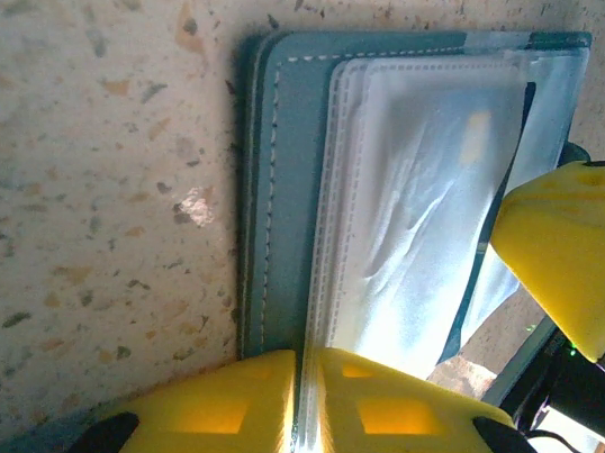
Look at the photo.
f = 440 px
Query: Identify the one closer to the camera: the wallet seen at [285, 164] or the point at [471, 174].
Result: the wallet seen at [285, 164]
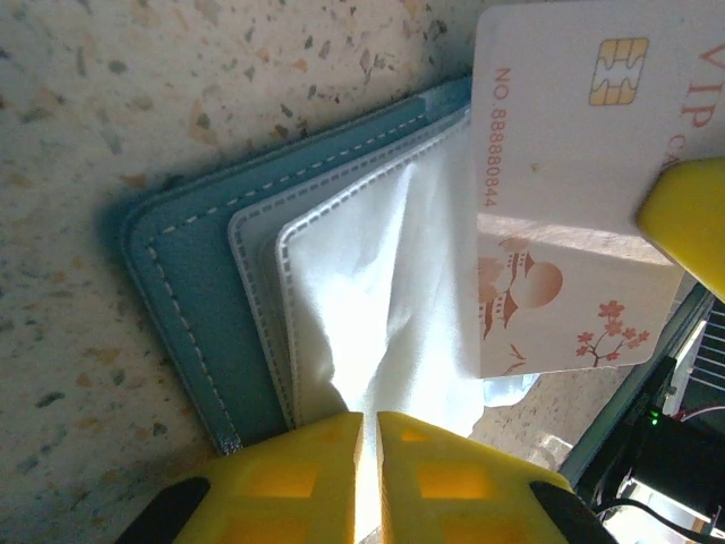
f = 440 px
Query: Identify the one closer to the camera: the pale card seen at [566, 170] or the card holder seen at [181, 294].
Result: the card holder
